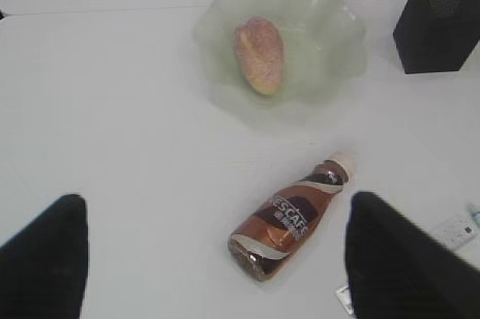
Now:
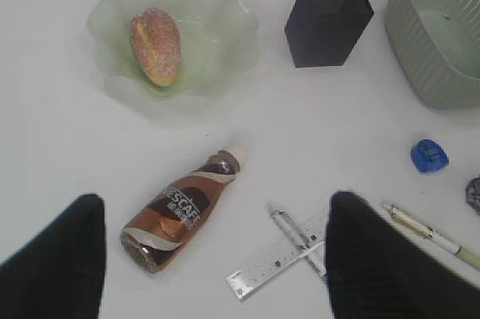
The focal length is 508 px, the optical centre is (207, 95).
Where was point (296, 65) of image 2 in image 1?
[407, 71]
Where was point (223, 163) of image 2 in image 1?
[330, 173]
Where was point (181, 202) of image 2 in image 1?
[288, 212]
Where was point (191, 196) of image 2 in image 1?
[298, 206]
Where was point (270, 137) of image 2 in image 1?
[379, 147]
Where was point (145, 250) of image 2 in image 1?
[253, 258]
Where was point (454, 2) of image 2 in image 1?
out of view
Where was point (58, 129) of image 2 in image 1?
[167, 136]
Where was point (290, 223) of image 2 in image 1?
hidden
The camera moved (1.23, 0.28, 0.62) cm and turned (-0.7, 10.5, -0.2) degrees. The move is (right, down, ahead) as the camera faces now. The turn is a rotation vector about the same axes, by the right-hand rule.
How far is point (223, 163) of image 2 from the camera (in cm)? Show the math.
Same point in image 1: (330, 173)
Lens distortion: small
With the camera's turn undone = (330, 173) rotated by (0.7, -10.5, 0.2) degrees = (234, 165)
Disparity in x = 234 - 223 = 11 px
Pixels from centre = 234 - 207 = 27 px
Depth = (focal length * move right - pixels from centre * move ahead) / disparity = (508 * 1.23 - 27 * 0.62) / 11 = (624.84 - 16.74) / 11 = 608.1 / 11 = 55.3 cm
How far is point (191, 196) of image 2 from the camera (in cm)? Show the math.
Same point in image 1: (298, 206)
Lens distortion: small
With the camera's turn undone = (298, 206) rotated by (0.7, -10.5, 0.2) degrees = (203, 198)
Disparity in x = 203 - 191 = 12 px
Pixels from centre = 203 - 207 = -4 px
Depth = (focal length * move right - pixels from centre * move ahead) / disparity = (508 * 1.23 - (-4) * 0.62) / 12 = (624.84 - (-2.48)) / 12 = 627.32 / 12 = 52.3 cm
